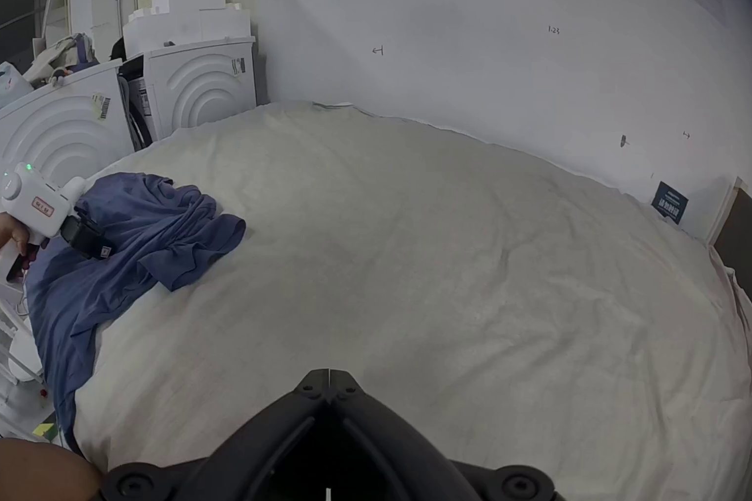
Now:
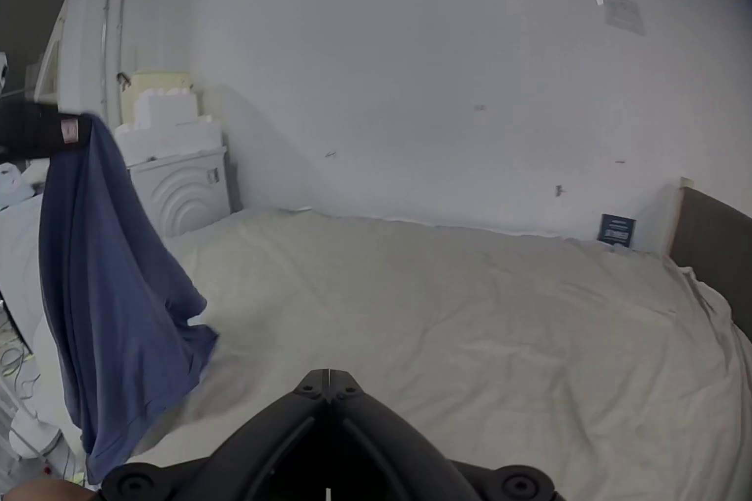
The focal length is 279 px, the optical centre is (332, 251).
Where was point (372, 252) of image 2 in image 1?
[427, 154]
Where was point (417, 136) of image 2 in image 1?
[482, 43]
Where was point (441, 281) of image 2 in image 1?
[511, 200]
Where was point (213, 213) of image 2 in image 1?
[236, 104]
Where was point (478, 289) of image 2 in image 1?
[551, 217]
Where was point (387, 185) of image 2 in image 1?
[440, 91]
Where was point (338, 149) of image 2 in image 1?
[387, 44]
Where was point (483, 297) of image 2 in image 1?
[558, 228]
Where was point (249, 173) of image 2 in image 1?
[280, 66]
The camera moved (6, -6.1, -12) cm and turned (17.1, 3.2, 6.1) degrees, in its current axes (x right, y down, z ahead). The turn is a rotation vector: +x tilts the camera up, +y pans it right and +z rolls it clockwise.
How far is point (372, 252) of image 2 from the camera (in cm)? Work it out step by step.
Match in image 1: (427, 154)
Lens distortion: too large to triangulate
Depth by eye ~ 79.2 cm
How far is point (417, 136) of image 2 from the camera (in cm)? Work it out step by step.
Match in image 1: (482, 43)
Lens distortion: too large to triangulate
Depth by eye ~ 101.7 cm
